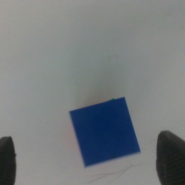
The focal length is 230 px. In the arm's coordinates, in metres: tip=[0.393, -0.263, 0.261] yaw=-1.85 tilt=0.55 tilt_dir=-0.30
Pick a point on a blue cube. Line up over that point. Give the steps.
Blue cube: pixel (104, 130)
Where the gripper would land: (87, 142)
Error right in the image: about 0.015 m
Error up in the image: about 0.009 m
Image right, in the arm's axes = (cos(yaw), sin(yaw)) = (cos(-1.85), sin(-1.85)) = (-0.276, -0.961)
Image up, in the arm's axes = (-sin(yaw), cos(yaw)) = (0.961, -0.276)
Move = error right * image right + error up * image up = 0.015 * (-0.276, -0.961) + 0.009 * (0.961, -0.276) = (0.005, -0.017) m
Goal = tip + move = (0.393, -0.263) + (0.005, -0.017) = (0.398, -0.280) m
Length of the move = sqrt(0.005^2 + (-0.017)^2) = 0.018 m
Lined up before moving (within 0.02 m)? 0.018 < 0.02, so yes
